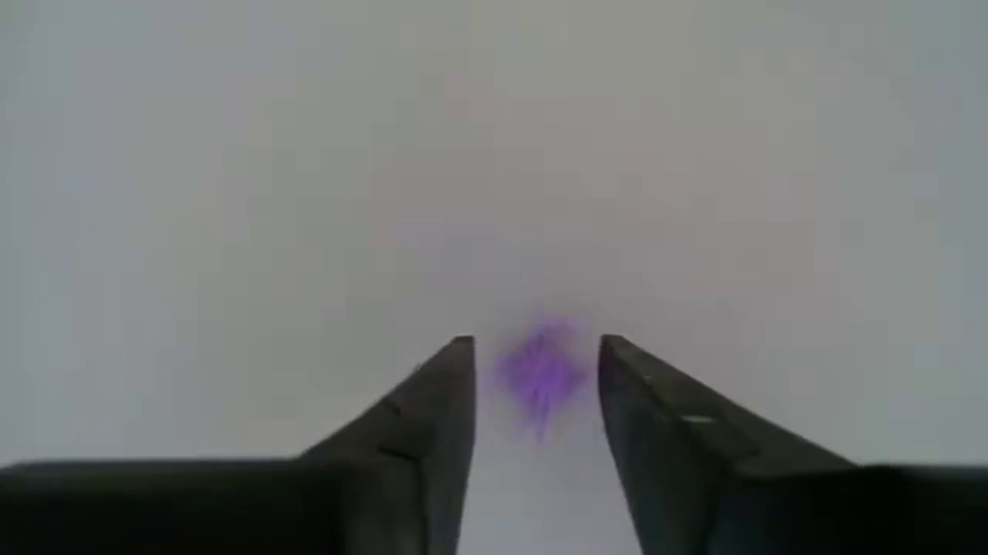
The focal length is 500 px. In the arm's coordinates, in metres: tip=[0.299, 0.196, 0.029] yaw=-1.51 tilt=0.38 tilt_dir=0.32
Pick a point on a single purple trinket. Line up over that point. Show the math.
Single purple trinket: at (539, 378)
Where the gripper would land: (541, 344)
Gap right in the picture ≈ -0.002 m
Gap up in the picture ≈ -0.010 m
Picture right, in the arm's axes = (cos(yaw), sin(yaw)) = (cos(-1.51), sin(-1.51)) = (0.061, -0.998)
Picture up, in the arm's axes = (-sin(yaw), cos(yaw)) = (0.998, 0.061)
Move = gap right * picture right + gap up * picture up = -0.002 * (0.061, -0.998) + (-0.010) * (0.998, 0.061) = (-0.010, 0.001) m
Target = tip + move = (0.299, 0.196) + (-0.010, 0.001) = (0.289, 0.197) m
Length of the move = sqrt((-0.010)^2 + 0.001^2) = 0.010 m
Lined up before moving (within 0.02 m)? 0.010 < 0.02, so yes
